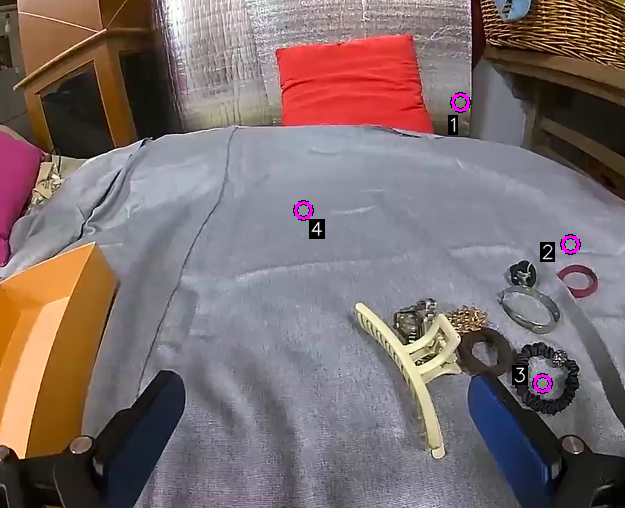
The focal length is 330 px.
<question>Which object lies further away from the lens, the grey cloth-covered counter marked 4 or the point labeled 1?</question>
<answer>The farther one is the point labeled 1.</answer>
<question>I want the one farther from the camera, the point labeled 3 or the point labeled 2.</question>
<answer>The farther one is the point labeled 2.</answer>
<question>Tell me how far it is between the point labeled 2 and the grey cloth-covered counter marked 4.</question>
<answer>The distance is about 14.4 inches.</answer>
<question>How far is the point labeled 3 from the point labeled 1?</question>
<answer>The distance is about 38.7 inches.</answer>
